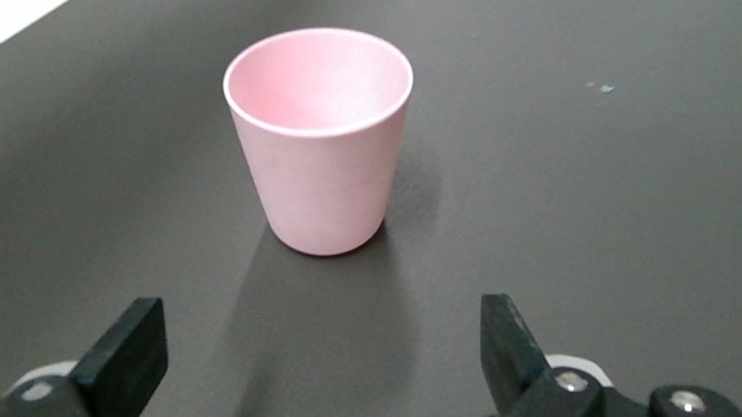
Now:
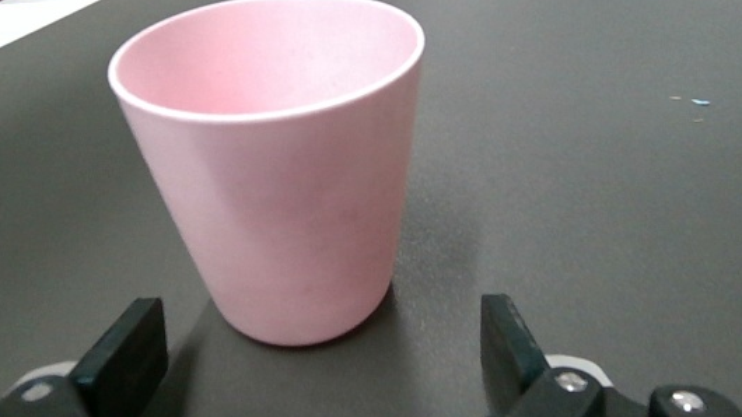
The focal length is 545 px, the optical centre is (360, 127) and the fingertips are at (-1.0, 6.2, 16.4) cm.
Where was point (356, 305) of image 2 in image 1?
[362, 234]
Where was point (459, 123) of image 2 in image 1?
[430, 101]
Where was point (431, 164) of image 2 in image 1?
[409, 134]
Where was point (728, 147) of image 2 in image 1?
[617, 127]
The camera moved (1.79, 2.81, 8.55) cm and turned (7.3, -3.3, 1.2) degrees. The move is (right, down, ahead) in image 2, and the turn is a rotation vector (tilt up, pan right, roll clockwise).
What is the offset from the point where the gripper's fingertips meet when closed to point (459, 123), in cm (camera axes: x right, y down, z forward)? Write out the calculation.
In image 1: (430, 101)
Lens distortion: small
With the camera's turn undone = (430, 101) rotated by (-7.3, 3.3, -1.2) degrees = (463, 169)
Disparity in y = 169 - 123 = 46 px
Pixels from centre = 169 - 127 = 42 px
Depth = (focal length * move down - pixels from centre * move ahead) / disparity = (545 * 2.81 - 42 * 8.55) / 46 = (1531.45 - 359.1) / 46 = 1172.35 / 46 = 25.5 cm
Right of the camera = (x - centre x) * depth / focal length = (459 - 360) * 25.5 / 545 = 4.6 cm
Down from the camera = (y - centre y) * depth / focal length = (123 - 127) * 25.5 / 545 = -0.2 cm
From the fingertips = (right, down, depth) - fingertips = (4.6, -0.2, 25.5) - (-1.0, 6.2, 16.4) = (5.6, -6.4, 9.1) cm
Between the fingers? no
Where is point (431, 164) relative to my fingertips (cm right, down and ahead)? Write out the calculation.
In image 1: (409, 134)
Lens distortion: small
With the camera's turn undone = (409, 134) rotated by (-7.3, 3.3, -1.2) degrees = (442, 203)
Disparity in y = 203 - 164 = 39 px
Pixels from centre = 203 - 127 = 76 px
Depth = (focal length * move down - pixels from centre * move ahead) / disparity = (545 * 2.81 - 76 * 8.55) / 39 = (1531.45 - 649.8) / 39 = 881.65 / 39 = 22.6 cm
Right of the camera = (x - centre x) * depth / focal length = (431 - 360) * 22.6 / 545 = 2.9 cm
Down from the camera = (y - centre y) * depth / focal length = (164 - 127) * 22.6 / 545 = 1.5 cm
From the fingertips = (right, down, depth) - fingertips = (2.9, 1.5, 22.6) - (-1.0, 6.2, 16.4) = (3.9, -4.7, 6.2) cm
Between the fingers? no
